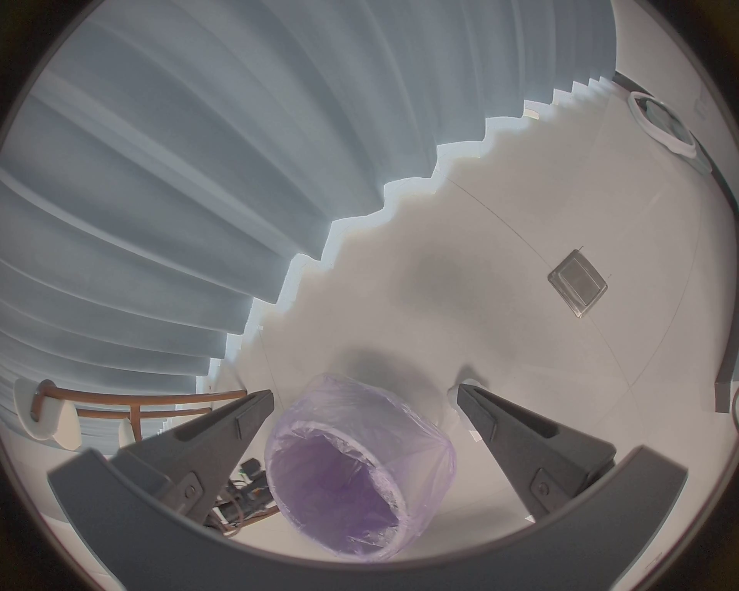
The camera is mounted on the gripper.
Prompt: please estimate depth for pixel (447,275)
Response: About 44.0 centimeters

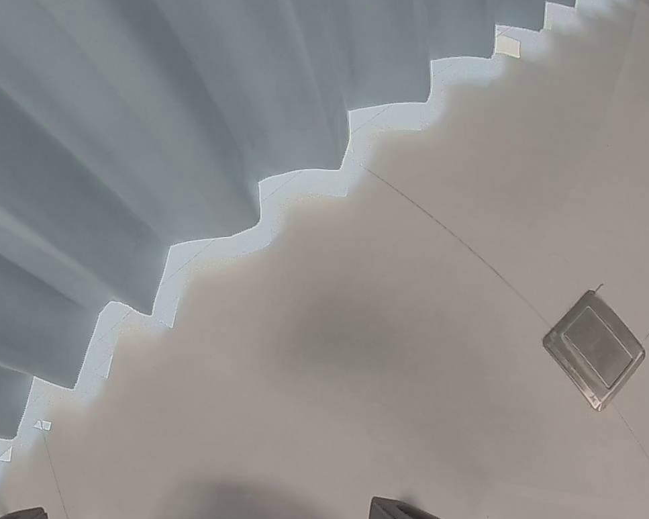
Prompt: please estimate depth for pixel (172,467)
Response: About 40.5 centimeters

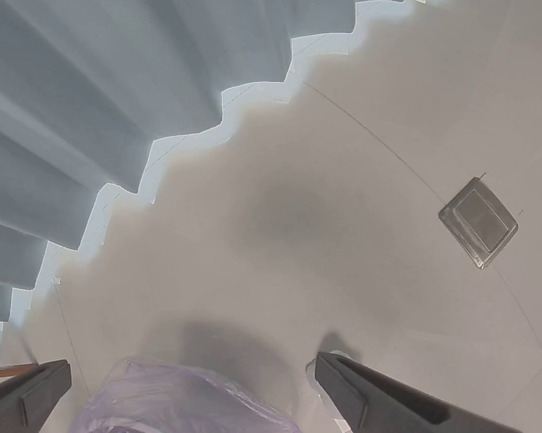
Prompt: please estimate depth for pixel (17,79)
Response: About 22.7 centimeters

